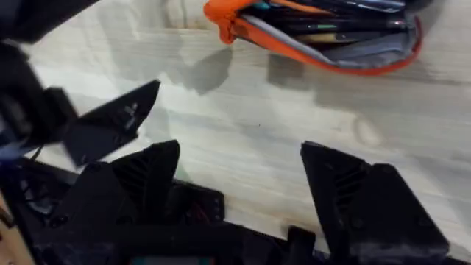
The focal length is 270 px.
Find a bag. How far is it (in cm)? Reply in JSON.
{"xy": [323, 45], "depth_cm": 30.5}
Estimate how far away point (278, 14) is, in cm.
30.4
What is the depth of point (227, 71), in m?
0.402
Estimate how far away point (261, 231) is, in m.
0.518
